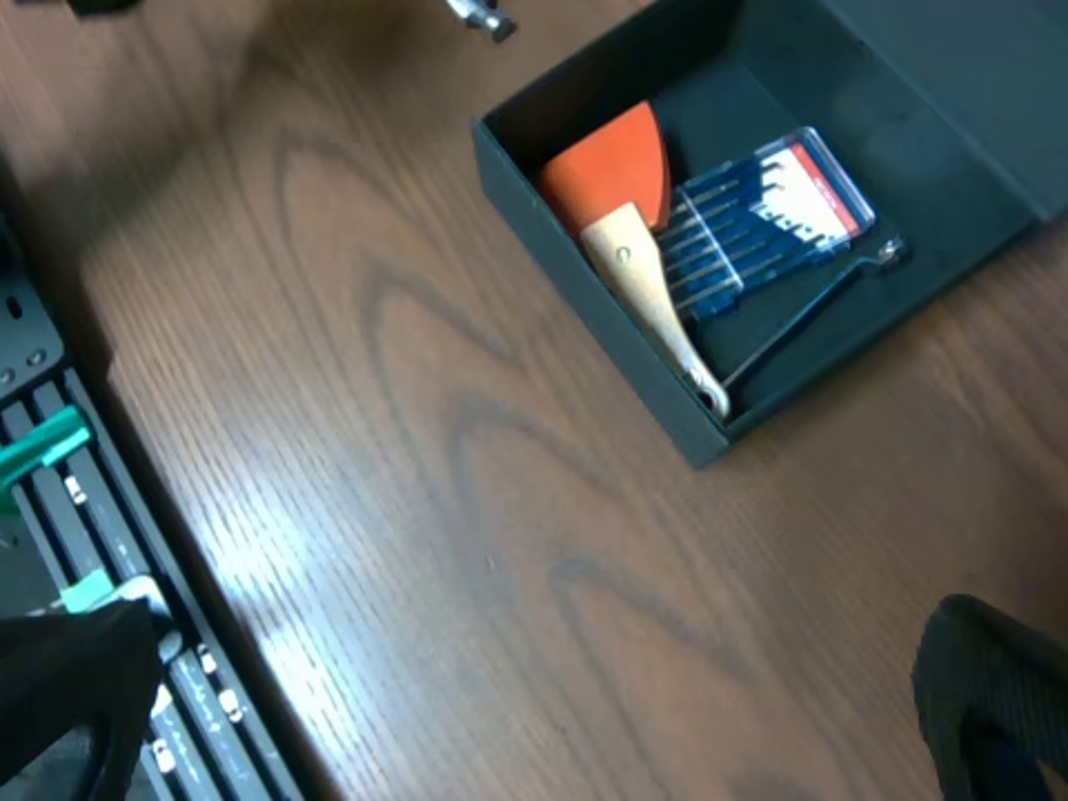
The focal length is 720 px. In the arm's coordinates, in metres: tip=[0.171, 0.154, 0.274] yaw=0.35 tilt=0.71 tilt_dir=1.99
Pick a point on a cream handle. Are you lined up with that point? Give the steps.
Cream handle: at (619, 241)
Spot straight below the gripper: (533, 618)
Gap right in the image ~ 0.048 m
Gap up in the image ~ 0.189 m
Image right, in the arm's axes = (cos(yaw), sin(yaw)) = (cos(0.35), sin(0.35)) = (0.939, 0.343)
Image up, in the arm's axes = (-sin(yaw), cos(yaw)) = (-0.343, 0.939)
Move = gap right * image right + gap up * image up = 0.048 * (0.939, 0.343) + 0.189 * (-0.343, 0.939) = (-0.020, 0.194) m
New position = tip + move = (0.171, 0.154) + (-0.020, 0.194) = (0.151, 0.348) m
Distance to move = sqrt((-0.020)**2 + 0.194**2) = 0.195 m
Lined up (within 0.02 m)? 0.195 >= 0.02, so no
